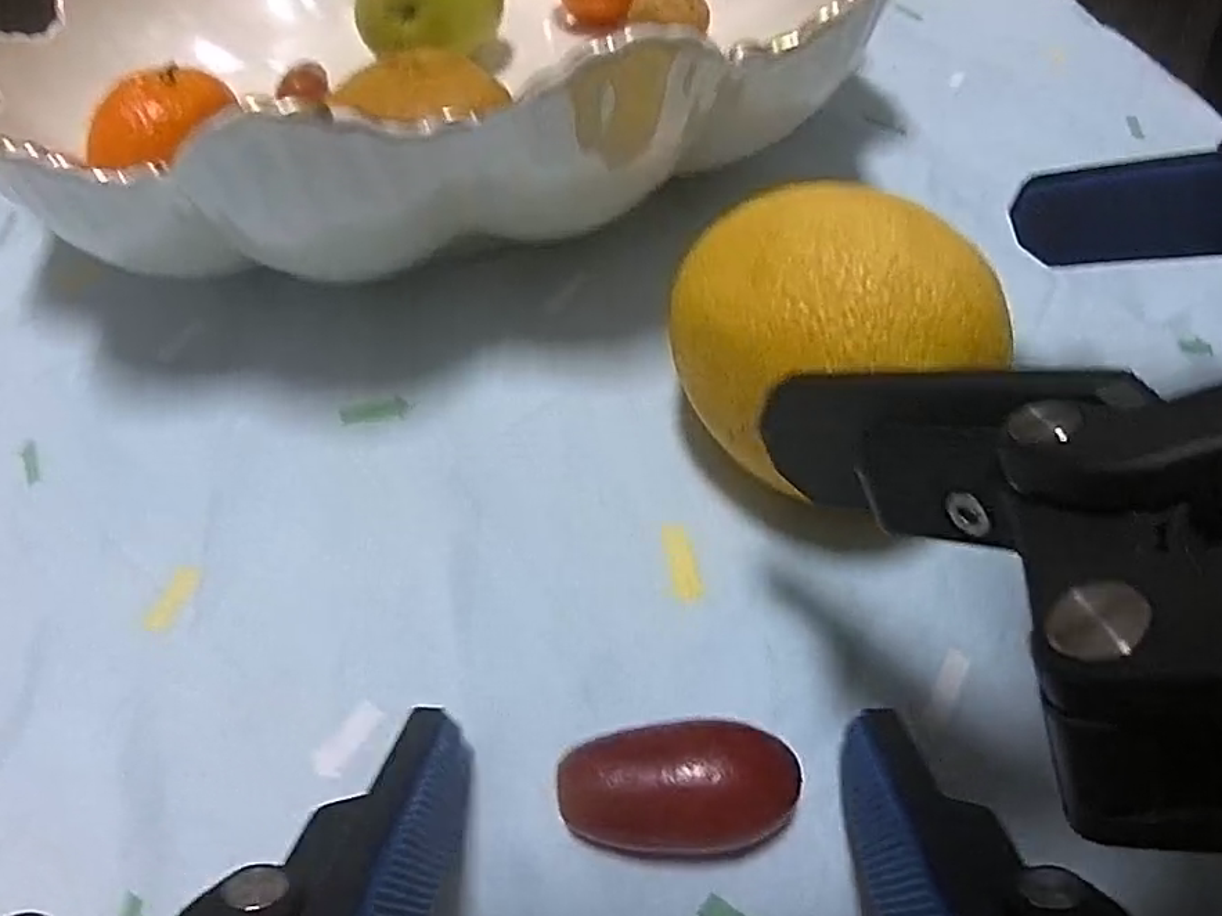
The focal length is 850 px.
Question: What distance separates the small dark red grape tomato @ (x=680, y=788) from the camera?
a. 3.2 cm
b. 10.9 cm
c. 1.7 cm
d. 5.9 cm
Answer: b. 10.9 cm

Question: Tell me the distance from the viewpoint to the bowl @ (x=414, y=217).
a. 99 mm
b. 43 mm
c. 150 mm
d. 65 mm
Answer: c. 150 mm

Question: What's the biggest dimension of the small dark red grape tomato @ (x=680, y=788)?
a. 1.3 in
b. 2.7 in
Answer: a. 1.3 in

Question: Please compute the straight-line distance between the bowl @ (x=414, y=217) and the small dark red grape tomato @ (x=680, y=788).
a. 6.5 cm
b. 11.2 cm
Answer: b. 11.2 cm

